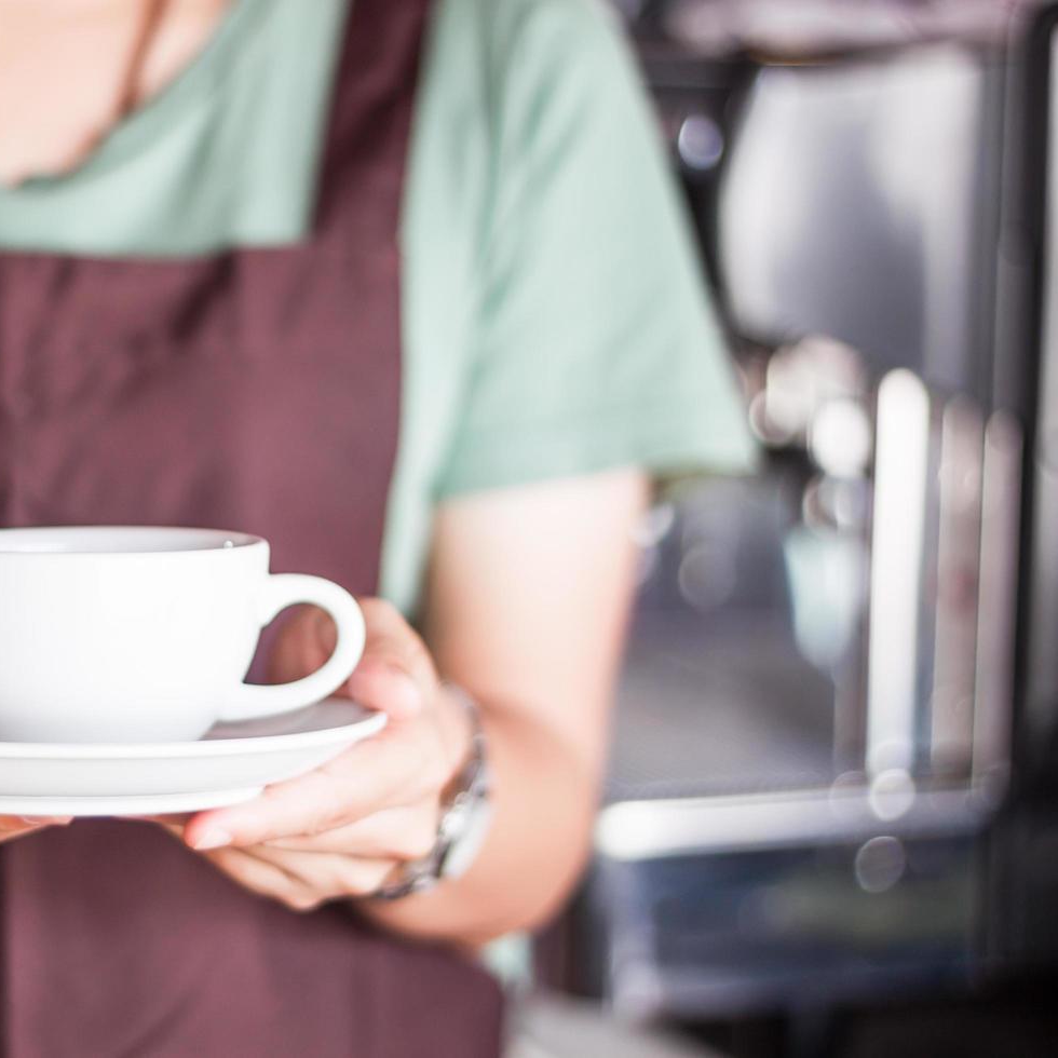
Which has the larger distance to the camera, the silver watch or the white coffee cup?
the silver watch

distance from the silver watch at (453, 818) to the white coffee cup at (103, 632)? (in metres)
about 0.188 metres

